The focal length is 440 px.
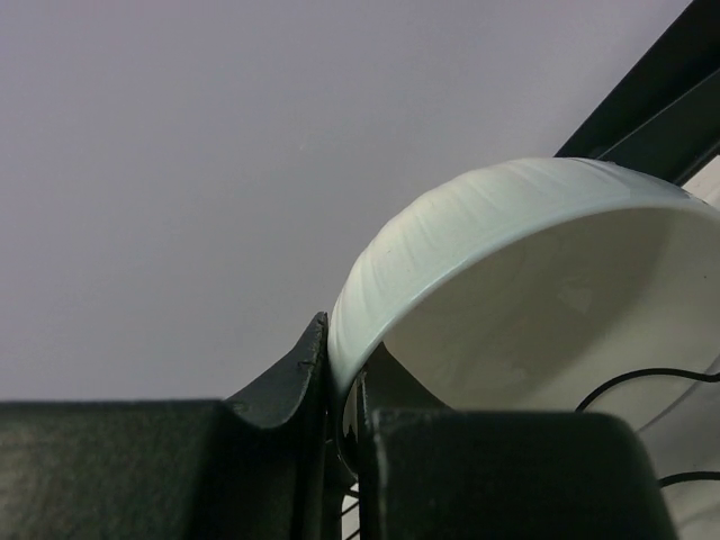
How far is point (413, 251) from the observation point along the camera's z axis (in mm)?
106

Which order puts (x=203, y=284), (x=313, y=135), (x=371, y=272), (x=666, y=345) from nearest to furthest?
(x=371, y=272) < (x=666, y=345) < (x=313, y=135) < (x=203, y=284)

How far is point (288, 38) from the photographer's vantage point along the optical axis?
0.211 m

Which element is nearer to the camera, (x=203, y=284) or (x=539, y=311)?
(x=539, y=311)

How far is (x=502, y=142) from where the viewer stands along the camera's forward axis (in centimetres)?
25.4

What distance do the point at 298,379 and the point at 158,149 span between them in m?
0.195

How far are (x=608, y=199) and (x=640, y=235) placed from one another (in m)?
0.048

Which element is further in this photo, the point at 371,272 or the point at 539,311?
the point at 539,311

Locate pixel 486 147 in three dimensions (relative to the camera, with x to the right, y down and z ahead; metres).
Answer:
(0.069, -0.073, 0.255)

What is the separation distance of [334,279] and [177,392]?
0.500ft

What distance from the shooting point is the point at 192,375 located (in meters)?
0.318

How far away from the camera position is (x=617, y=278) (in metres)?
0.149

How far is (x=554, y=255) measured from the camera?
15.1 centimetres

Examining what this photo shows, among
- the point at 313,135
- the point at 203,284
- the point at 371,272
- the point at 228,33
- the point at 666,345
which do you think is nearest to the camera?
the point at 371,272

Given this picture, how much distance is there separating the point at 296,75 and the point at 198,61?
4.7cm

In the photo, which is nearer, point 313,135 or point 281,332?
point 313,135

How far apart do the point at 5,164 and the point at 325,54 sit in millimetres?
176

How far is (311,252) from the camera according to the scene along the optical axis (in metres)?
0.276

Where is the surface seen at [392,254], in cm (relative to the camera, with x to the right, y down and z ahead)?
(0.6, -0.5, 11.1)

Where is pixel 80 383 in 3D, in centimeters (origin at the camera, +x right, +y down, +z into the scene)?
(-20.5, 7.8, 31.0)

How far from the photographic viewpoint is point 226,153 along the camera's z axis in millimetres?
237

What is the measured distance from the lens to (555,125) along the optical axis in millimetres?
255

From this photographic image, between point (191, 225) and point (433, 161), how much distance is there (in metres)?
0.146
